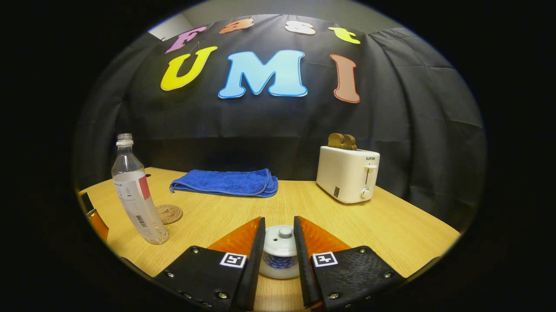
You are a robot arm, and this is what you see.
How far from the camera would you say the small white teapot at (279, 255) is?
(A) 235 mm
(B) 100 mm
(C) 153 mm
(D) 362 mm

(B) 100 mm

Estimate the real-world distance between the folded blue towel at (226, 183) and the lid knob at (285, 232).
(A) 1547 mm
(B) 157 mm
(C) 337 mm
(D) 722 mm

(C) 337 mm

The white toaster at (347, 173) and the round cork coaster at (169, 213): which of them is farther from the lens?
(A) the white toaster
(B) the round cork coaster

(A) the white toaster

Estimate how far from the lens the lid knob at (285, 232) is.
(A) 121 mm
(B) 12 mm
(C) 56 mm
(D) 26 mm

(A) 121 mm

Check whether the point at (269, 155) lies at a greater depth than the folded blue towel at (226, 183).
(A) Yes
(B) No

(A) Yes

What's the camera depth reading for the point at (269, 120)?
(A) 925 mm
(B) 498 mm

(B) 498 mm

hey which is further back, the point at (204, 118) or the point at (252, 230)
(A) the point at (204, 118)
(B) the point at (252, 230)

(A) the point at (204, 118)

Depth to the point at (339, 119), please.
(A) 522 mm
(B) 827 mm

(A) 522 mm

